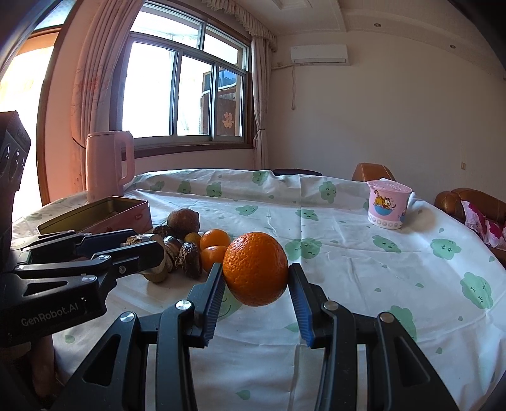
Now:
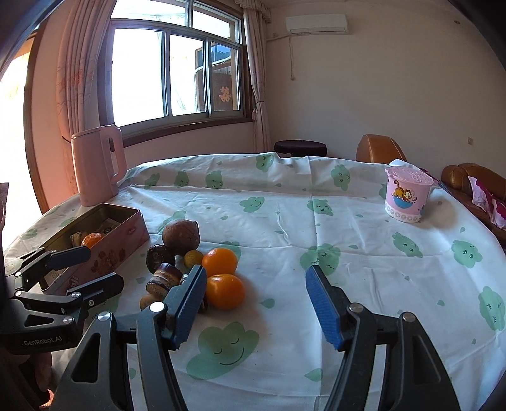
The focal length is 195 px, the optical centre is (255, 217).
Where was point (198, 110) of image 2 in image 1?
[201, 132]
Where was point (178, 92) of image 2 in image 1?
[183, 113]
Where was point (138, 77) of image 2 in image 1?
[149, 93]
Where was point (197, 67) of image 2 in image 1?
[203, 90]
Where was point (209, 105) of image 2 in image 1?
[213, 129]
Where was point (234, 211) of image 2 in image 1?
[230, 213]
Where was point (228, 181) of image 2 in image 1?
[226, 192]
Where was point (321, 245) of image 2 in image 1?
[305, 238]
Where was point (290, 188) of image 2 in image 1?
[282, 199]
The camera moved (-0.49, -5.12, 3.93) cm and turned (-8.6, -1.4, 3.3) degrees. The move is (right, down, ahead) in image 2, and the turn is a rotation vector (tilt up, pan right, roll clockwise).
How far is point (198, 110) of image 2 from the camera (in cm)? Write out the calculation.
Match in image 1: (201, 132)
Lens distortion: too large to triangulate
Depth ≈ 162.7 cm
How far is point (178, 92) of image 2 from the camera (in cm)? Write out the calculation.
Match in image 1: (183, 113)
Lens distortion: too large to triangulate
Depth ≈ 134.8 cm
